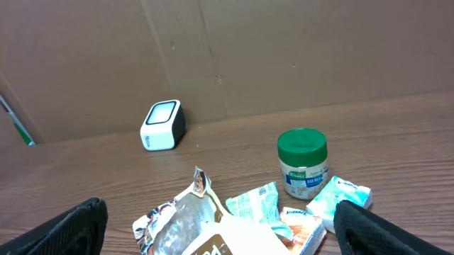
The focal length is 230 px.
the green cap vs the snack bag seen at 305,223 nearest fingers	The snack bag
